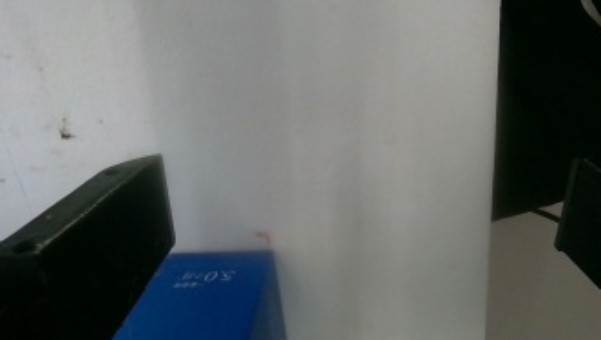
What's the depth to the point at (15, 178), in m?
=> 0.262
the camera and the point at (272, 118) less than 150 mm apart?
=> nope
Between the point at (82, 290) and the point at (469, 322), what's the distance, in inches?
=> 10.8
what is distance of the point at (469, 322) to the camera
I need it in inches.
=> 10.8
